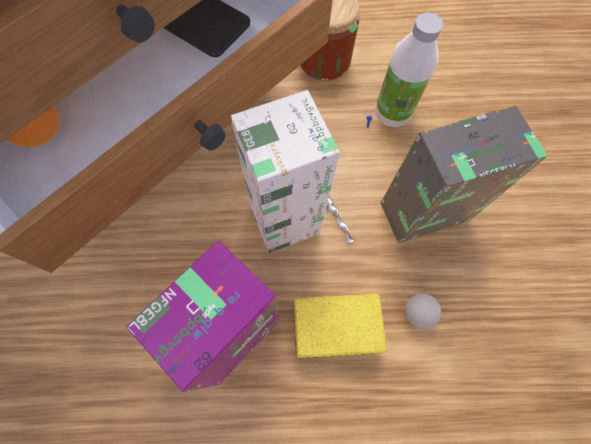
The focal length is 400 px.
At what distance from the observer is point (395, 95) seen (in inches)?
20.86

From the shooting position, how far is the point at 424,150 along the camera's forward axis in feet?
1.27

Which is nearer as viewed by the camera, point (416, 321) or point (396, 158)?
point (416, 321)

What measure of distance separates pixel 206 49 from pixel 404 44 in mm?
234

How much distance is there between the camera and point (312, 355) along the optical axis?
1.443ft

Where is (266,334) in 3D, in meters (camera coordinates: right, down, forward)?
(-0.034, 0.132, 0.477)

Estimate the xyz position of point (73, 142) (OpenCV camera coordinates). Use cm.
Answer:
(-24.5, -8.7, 44.2)

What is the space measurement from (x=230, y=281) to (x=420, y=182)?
0.22 meters

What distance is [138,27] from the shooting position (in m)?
0.33

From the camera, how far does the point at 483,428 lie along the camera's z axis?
17.87 inches

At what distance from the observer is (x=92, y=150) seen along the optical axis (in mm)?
439

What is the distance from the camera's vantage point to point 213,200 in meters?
0.54

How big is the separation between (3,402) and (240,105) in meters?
0.43

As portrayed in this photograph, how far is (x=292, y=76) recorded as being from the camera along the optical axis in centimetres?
61.8

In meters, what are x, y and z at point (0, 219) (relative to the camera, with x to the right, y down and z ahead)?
(-0.260, -0.002, 0.351)

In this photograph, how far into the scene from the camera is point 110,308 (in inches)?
19.29

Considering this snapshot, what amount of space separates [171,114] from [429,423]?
0.43 m

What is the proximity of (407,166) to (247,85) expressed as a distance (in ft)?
0.63

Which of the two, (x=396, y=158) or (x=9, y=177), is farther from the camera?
(x=396, y=158)

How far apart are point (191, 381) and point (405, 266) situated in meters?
0.31
